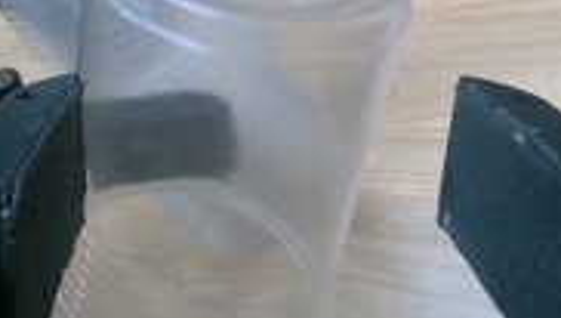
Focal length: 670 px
> How much distance separates the camera from pixel (556, 199)?
Roughly 0.081 m from the viewpoint.
> I'm trying to figure out if pixel (479, 177) or pixel (389, 233) is closer to the camera. Which?
Pixel (479, 177) is the nearer one.
> From the camera, how far is pixel (386, 155)?
The camera is 0.265 m from pixel (386, 155).
> Work out how far pixel (69, 4) is from the camera's viewpoint.
Estimated at 0.187 m.
